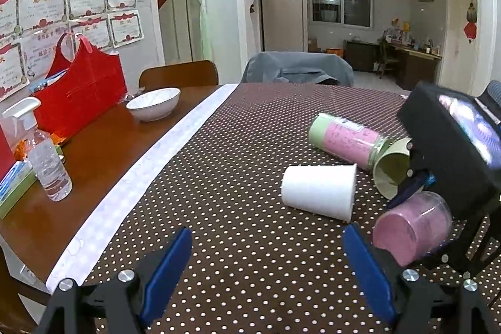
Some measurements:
Input: Which way should the pink cup at (x=409, y=231) slide to reach the farther side edge of the photo, left or right?
a. right b. left
Output: b
Input: Cutting a taut straight cable from the camera to each object, which object, the pink cup at (x=409, y=231) or the pink-and-green tumbler, gets the longer cable?
a. the pink-and-green tumbler b. the pink cup
Output: a
Input: Switching sharp focus from the pink cup at (x=409, y=231) to the pink-and-green tumbler, should the focus distance move farther or nearer?
a. nearer b. farther
Output: b
Input: Would a robot be mistaken if it reported that the pink cup at (x=409, y=231) appears right of the white paper cup at (x=317, y=191) in the camera image?
a. no b. yes
Output: a
